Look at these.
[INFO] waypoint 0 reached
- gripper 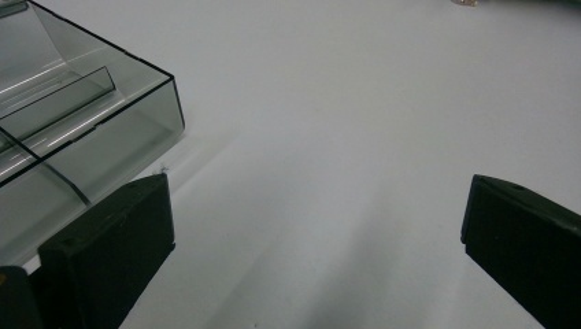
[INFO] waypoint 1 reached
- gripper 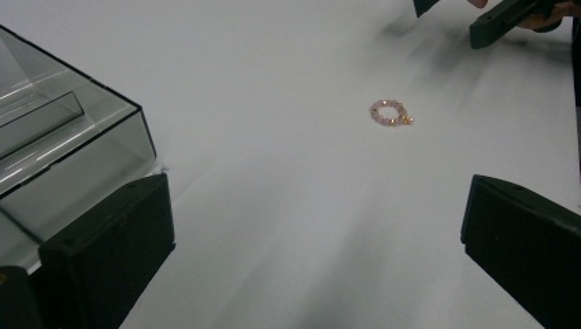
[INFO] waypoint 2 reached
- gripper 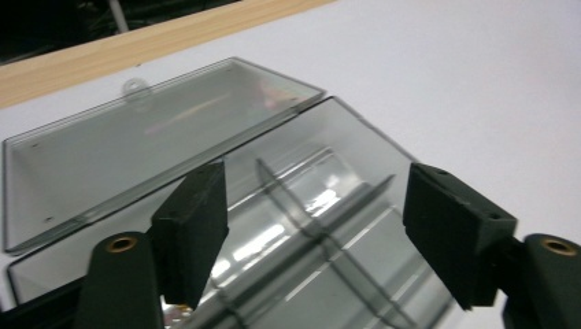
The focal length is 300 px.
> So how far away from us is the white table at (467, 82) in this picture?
Around 299 mm
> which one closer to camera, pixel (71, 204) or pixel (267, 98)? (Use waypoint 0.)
Pixel (71, 204)
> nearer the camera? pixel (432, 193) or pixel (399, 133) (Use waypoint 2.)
Pixel (432, 193)
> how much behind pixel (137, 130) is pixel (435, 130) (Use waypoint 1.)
Around 79 mm
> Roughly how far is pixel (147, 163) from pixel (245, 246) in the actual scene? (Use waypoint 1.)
Around 71 mm
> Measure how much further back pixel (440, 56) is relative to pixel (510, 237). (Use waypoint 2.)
Around 257 mm
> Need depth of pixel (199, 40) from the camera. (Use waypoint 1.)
Around 263 mm
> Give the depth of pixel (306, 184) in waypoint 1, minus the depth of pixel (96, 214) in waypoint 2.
44 mm
